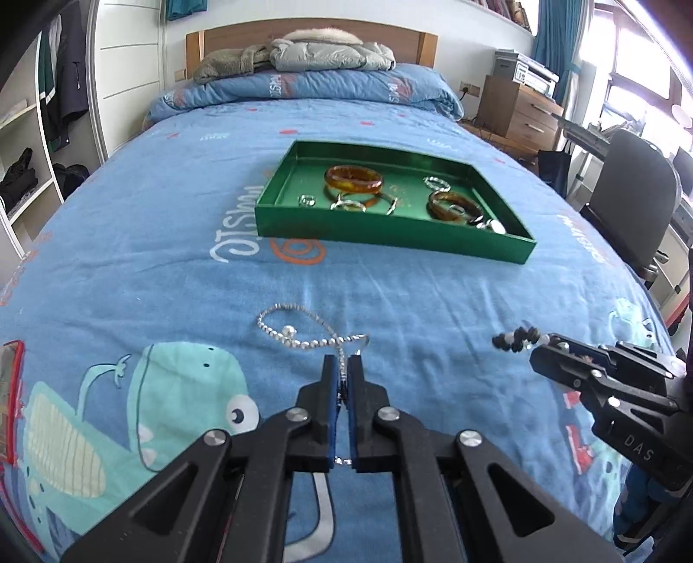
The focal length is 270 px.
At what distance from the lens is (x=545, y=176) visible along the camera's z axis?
4.072ft

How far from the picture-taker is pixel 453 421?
0.484 feet

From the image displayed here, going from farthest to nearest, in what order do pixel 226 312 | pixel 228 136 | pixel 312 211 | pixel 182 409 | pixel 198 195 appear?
pixel 228 136 → pixel 198 195 → pixel 312 211 → pixel 226 312 → pixel 182 409

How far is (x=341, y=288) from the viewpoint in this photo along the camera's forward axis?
0.210m

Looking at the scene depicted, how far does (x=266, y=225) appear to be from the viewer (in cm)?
23.3

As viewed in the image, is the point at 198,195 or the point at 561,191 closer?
the point at 198,195

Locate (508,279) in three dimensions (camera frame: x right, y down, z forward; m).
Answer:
(0.169, -0.012, 0.234)

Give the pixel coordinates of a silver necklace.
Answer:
[288, 334]

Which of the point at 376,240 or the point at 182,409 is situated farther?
the point at 376,240

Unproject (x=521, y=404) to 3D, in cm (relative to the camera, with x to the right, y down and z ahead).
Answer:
(13.2, 8.3, 15.1)

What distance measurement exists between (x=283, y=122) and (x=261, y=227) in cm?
51.5

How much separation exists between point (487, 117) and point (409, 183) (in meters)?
1.741

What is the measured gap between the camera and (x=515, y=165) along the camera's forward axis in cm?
60.2

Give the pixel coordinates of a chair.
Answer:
[633,195]

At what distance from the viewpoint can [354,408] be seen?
0.279 feet

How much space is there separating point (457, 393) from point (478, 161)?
58.8 cm

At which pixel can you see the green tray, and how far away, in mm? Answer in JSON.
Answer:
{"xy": [390, 236], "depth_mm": 240}

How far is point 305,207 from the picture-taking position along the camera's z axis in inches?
8.68

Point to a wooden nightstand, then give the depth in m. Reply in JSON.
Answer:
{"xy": [516, 108], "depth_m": 1.095}

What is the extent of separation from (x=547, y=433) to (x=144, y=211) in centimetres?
49.7

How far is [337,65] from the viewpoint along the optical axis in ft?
2.837
